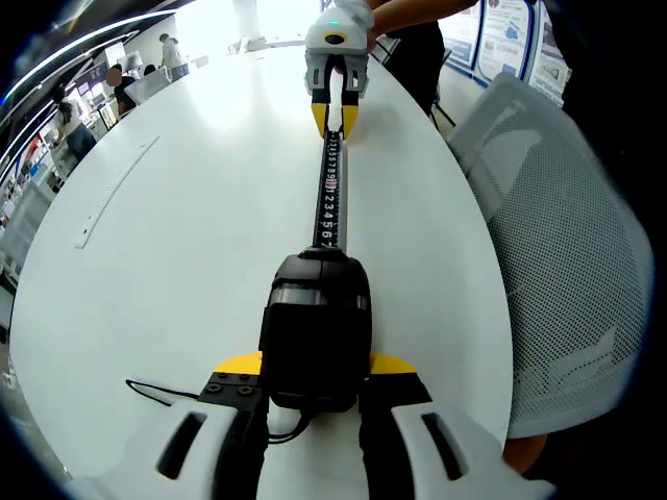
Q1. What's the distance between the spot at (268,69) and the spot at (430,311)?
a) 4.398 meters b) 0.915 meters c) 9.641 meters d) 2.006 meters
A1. b

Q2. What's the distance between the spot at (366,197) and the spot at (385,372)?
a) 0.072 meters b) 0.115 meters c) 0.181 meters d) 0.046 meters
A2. c

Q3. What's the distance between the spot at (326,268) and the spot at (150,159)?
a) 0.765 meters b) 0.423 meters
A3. b

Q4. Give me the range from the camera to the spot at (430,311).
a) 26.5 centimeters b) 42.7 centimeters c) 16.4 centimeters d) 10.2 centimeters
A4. c

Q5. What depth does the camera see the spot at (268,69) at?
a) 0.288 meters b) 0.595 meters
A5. b

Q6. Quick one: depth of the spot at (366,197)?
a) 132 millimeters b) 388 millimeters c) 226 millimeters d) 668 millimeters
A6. c

